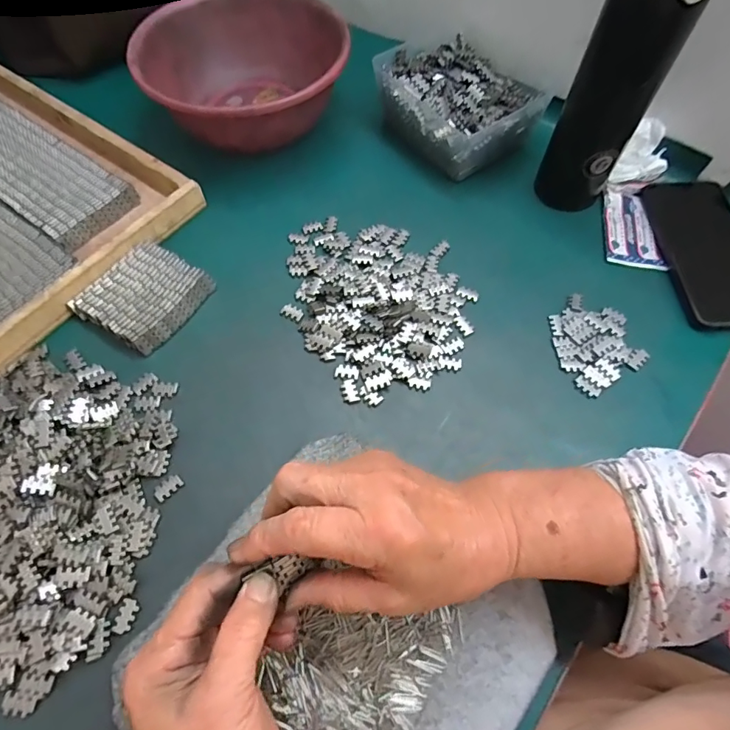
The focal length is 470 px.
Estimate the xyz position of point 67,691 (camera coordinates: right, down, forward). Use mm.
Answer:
(-182, 200, 289)

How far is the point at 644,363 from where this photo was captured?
392 millimetres

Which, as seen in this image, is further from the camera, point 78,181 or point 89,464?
point 78,181

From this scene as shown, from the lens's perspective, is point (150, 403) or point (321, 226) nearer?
point (150, 403)

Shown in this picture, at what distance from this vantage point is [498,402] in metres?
0.377

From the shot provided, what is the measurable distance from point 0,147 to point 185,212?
0.210m

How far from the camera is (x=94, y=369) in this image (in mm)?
388

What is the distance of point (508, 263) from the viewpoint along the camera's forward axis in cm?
44.7

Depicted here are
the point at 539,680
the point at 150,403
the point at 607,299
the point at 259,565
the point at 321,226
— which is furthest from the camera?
the point at 321,226

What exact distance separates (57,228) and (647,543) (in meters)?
0.512

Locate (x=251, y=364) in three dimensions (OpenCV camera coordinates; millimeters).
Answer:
(-95, 0, 396)

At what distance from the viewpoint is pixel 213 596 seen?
23.8cm

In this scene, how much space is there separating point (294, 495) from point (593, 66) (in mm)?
401

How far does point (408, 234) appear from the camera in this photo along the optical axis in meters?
0.461

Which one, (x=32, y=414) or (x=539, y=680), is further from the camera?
(x=32, y=414)

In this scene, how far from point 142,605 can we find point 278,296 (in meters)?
0.258

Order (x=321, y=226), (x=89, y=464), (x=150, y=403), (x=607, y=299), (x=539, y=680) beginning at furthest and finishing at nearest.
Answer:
1. (x=321, y=226)
2. (x=607, y=299)
3. (x=150, y=403)
4. (x=89, y=464)
5. (x=539, y=680)

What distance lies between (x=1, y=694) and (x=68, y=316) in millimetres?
275

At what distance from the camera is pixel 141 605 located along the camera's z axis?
310 millimetres

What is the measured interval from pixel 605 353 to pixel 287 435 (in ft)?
0.881

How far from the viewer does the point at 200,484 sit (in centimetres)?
34.9

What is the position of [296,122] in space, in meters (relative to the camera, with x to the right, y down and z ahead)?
(-0.068, -0.240, 0.467)

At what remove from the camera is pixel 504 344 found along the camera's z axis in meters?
0.403
